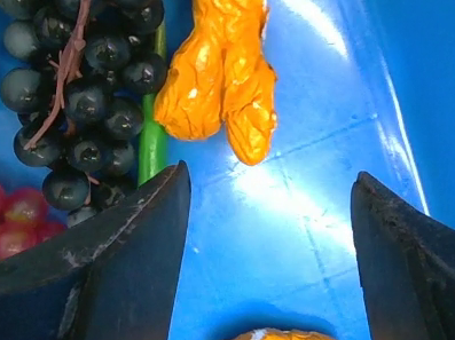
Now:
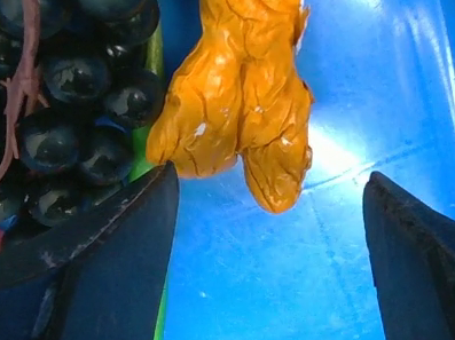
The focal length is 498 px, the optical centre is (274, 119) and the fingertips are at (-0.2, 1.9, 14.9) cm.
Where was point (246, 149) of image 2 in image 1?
[227, 113]
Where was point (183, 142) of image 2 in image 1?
[181, 103]
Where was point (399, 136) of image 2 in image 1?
[347, 112]
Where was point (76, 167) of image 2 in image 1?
[102, 122]
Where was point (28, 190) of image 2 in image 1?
[64, 144]
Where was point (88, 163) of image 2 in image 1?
[111, 120]
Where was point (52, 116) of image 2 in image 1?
[87, 81]
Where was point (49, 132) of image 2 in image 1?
[86, 90]
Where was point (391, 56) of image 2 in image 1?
[336, 50]
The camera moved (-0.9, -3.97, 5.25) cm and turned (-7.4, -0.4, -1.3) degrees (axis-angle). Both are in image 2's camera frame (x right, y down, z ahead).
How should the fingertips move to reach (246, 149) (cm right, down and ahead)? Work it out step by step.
In image 1: (227, 113)
Lens distortion: small
Corrected for the turn = (227, 113) rotated by (7.4, 0.4, 1.3) degrees = (231, 47)
Shift in y = 47 - 149 = -102 px
Pixels from centre = 47 - 119 = -72 px
Depth = (focal length * move down - pixels from centre * move ahead) / shift = (498 * (-3.97) - (-72) * 5.25) / (-102) = (-1977.06 - (-378)) / (-102) = -1599.06 / (-102) = 15.7 cm
Right of the camera = (x - centre x) * depth / focal length = (246 - 274) * 15.7 / 498 = -0.9 cm
Down from the camera = (y - centre y) * depth / focal length = (149 - 119) * 15.7 / 498 = 0.9 cm
Offset = (right, down, depth) - fingertips = (-0.9, 0.9, 15.7) - (-0.2, 1.9, 14.9) = (-0.7, -1.0, 0.8) cm
Between the fingers? maybe
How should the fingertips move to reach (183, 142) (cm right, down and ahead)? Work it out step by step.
In image 1: (181, 103)
Lens distortion: small
Corrected for the turn = (181, 103) rotated by (7.4, 0.4, 1.3) degrees = (185, 36)
Shift in y = 36 - 142 = -106 px
Pixels from centre = 36 - 119 = -83 px
Depth = (focal length * move down - pixels from centre * move ahead) / shift = (498 * (-3.97) - (-83) * 5.25) / (-106) = (-1977.06 - (-435.75)) / (-106) = -1541.31 / (-106) = 14.5 cm
Right of the camera = (x - centre x) * depth / focal length = (183 - 274) * 14.5 / 498 = -2.6 cm
Down from the camera = (y - centre y) * depth / focal length = (142 - 119) * 14.5 / 498 = 0.7 cm
Offset = (right, down, depth) - fingertips = (-2.6, 0.7, 14.5) - (-0.2, 1.9, 14.9) = (-2.4, -1.2, -0.4) cm
Between the fingers? maybe
